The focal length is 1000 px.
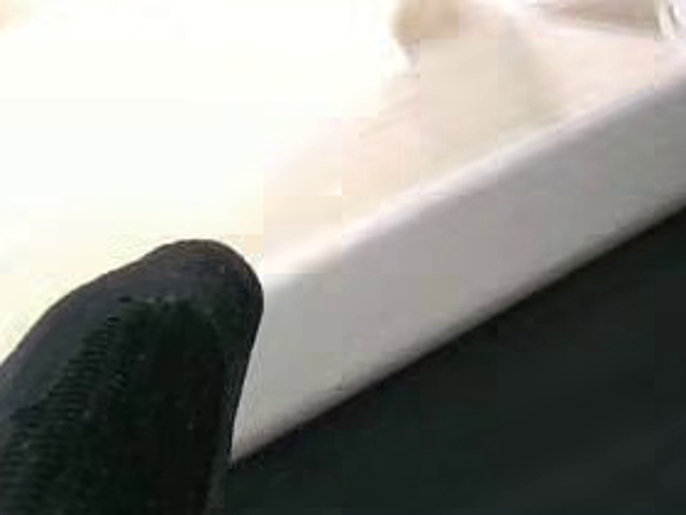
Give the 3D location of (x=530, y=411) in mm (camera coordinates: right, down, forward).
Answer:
(41, 33, 216)

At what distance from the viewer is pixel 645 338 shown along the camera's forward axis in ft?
0.72

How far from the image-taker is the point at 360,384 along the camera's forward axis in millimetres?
231

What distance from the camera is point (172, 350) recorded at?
0.08m

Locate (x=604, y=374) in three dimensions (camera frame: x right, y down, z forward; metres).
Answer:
(0.058, 0.026, 0.217)

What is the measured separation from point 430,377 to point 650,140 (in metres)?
0.08

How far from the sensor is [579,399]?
21.4 cm

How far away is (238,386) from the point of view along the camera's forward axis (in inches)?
3.86

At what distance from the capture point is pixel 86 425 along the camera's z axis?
0.240 feet

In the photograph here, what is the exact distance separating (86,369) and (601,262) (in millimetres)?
182

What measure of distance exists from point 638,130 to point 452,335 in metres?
0.07

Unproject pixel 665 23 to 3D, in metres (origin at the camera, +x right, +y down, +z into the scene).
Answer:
(0.082, -0.060, 0.241)

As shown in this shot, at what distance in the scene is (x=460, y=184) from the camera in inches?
8.47

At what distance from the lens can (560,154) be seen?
22.0 centimetres

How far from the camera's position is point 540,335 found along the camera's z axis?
0.749 feet
